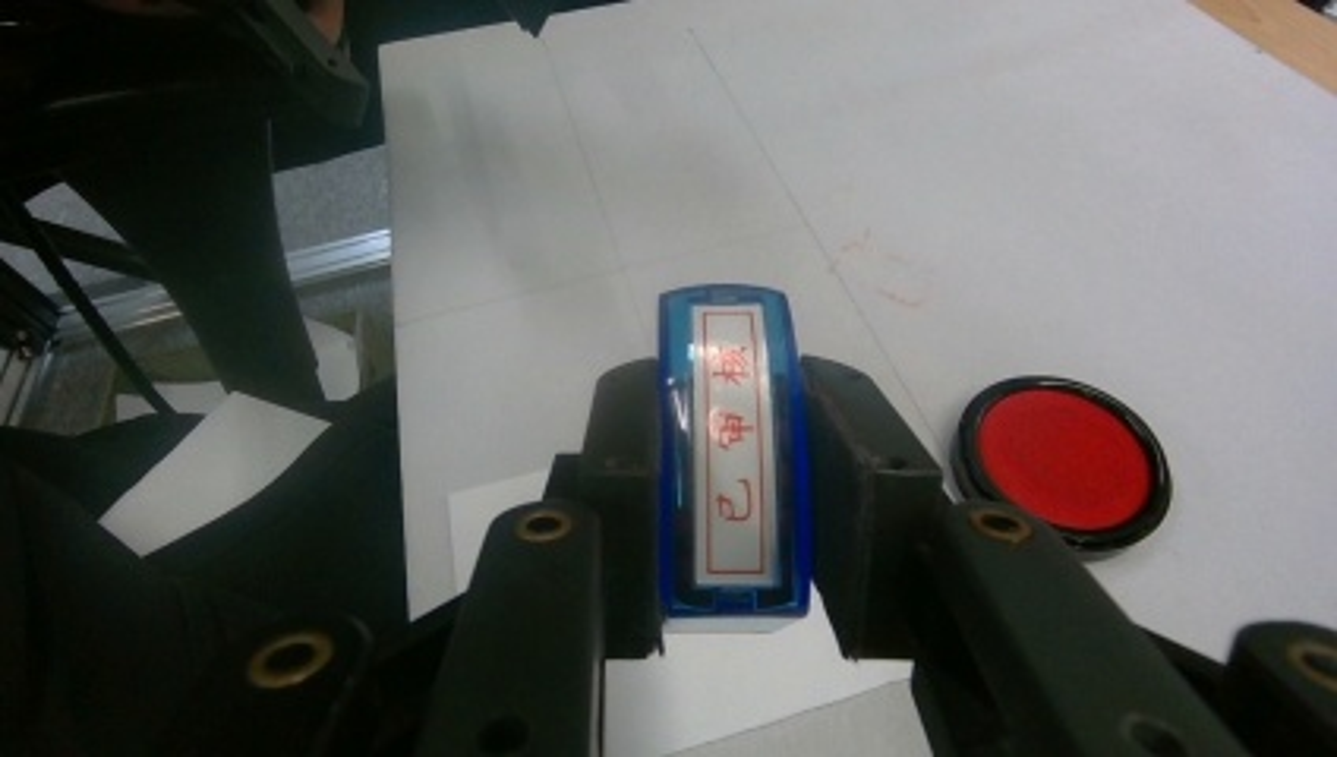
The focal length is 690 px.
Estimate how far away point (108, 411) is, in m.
1.020
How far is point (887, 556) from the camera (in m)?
0.076
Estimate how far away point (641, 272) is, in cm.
31.8
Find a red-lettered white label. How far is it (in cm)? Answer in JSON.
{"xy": [729, 370], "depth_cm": 9.4}
